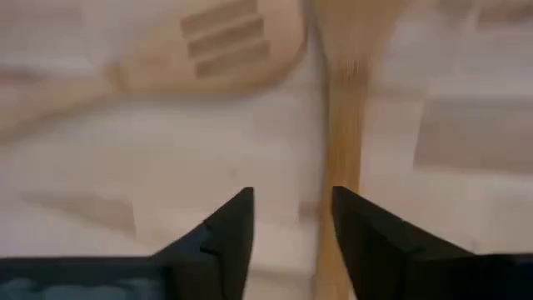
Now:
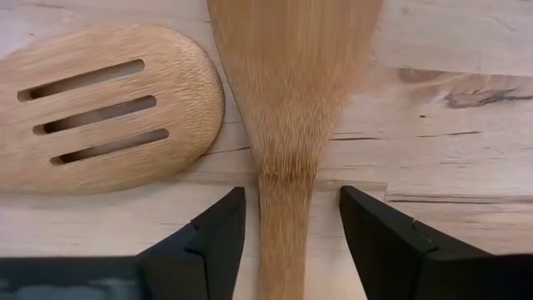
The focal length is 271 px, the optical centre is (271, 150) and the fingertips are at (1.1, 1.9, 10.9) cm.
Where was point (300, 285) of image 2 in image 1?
[358, 171]
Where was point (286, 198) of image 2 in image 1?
[349, 98]
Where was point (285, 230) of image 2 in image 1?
[347, 125]
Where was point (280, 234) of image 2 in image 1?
[344, 128]
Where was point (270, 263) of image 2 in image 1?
[335, 153]
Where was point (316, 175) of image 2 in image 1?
[371, 80]
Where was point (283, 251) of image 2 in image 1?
[345, 144]
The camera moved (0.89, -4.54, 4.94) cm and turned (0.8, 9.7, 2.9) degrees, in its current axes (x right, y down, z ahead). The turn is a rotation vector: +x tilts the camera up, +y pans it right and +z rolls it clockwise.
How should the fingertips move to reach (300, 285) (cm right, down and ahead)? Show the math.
Match in image 1: (358, 171)
Lens distortion: small
Without the rotation = (358, 171) rotated by (-0.8, -9.7, -2.9) degrees = (311, 171)
Parallax in y = 171 − 285 = -114 px
Pixels from centre = 171 − 150 = 21 px
Depth = (focal length × move down − pixels from centre × move ahead) ÷ parallax = (271 × (-4.54) − 21 × 4.94) ÷ (-114) = (-1230.34 − 103.74) ÷ (-114) = -1334.08 ÷ (-114) = 11.7 cm
Right of the camera = (x − centre x) × depth ÷ focal length = (300 − 271) × 11.7 ÷ 271 = 1.3 cm
Down from the camera = (y − centre y) × depth ÷ focal length = (285 − 150) × 11.7 ÷ 271 = 5.8 cm
Offset = (right, down, depth) − fingertips = (1.3, 5.8, 11.7) − (1.1, 1.9, 10.9) = (0.2, 3.9, 0.8) cm
Between the fingers? no
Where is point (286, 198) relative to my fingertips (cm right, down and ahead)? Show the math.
Match in image 1: (349, 98)
Lens distortion: small
Without the rotation = (349, 98) rotated by (-0.8, -9.7, -2.9) degrees = (299, 101)
Parallax in y = 101 − 198 = -97 px
Pixels from centre = 101 − 150 = -49 px
Depth = (focal length × move down − pixels from centre × move ahead) ÷ parallax = (271 × (-4.54) − (-49) × 4.94) ÷ (-97) = (-1230.34 − (-242.06)) ÷ (-97) = -988.28 ÷ (-97) = 10.2 cm
Right of the camera = (x − centre x) × depth ÷ focal length = (286 − 271) × 10.2 ÷ 271 = 0.6 cm
Down from the camera = (y − centre y) × depth ÷ focal length = (198 − 150) × 10.2 ÷ 271 = 1.8 cm
Offset = (right, down, depth) − fingertips = (0.6, 1.8, 10.2) − (1.1, 1.9, 10.9) = (-0.5, -0.1, -0.7) cm
Between the fingers? yes
